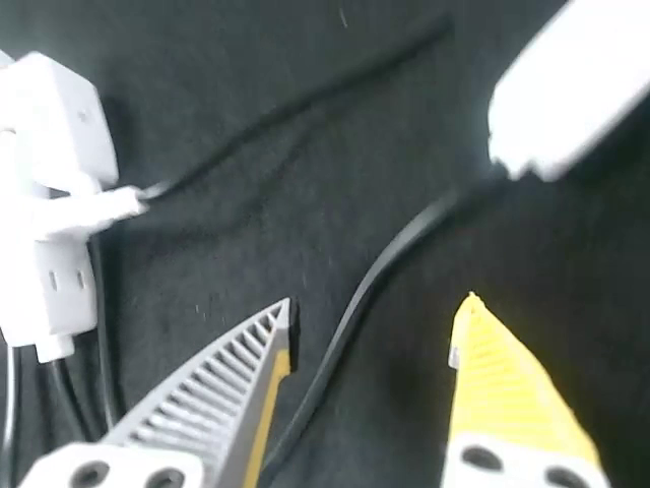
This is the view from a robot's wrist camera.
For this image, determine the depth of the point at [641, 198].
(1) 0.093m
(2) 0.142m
(2) 0.142m
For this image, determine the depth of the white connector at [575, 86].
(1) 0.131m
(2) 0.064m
(1) 0.131m
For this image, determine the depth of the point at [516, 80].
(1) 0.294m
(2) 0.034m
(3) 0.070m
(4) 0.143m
(4) 0.143m
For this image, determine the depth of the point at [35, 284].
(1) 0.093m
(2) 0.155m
(2) 0.155m
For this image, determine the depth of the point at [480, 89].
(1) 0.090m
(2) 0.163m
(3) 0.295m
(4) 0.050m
(2) 0.163m
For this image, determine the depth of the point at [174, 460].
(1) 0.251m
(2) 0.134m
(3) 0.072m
(3) 0.072m
